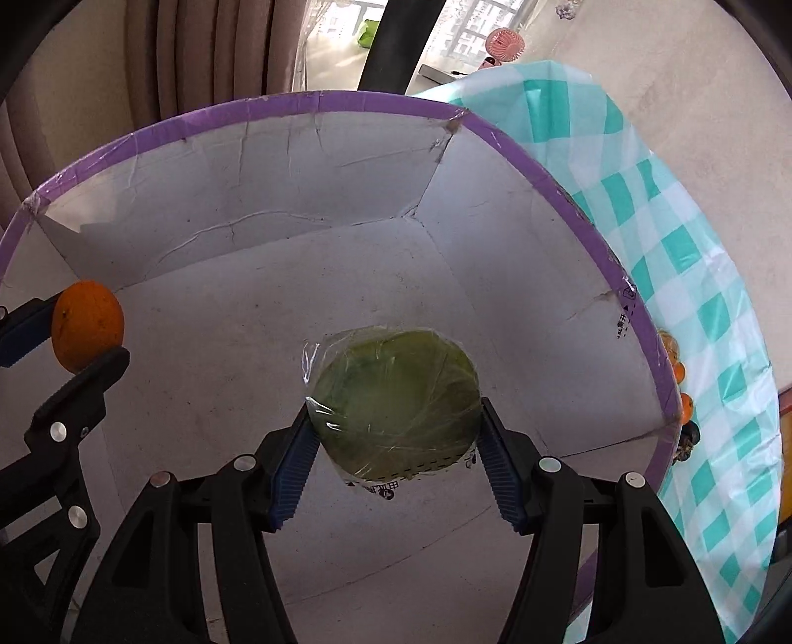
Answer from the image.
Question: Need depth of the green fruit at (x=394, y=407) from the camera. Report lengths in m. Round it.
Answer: Around 0.10 metres

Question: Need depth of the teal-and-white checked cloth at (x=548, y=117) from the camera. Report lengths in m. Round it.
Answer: Around 0.19 metres

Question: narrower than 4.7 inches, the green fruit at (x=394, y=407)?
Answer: Yes

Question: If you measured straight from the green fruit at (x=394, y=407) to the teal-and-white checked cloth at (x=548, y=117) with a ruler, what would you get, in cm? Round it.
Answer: Around 26 centimetres

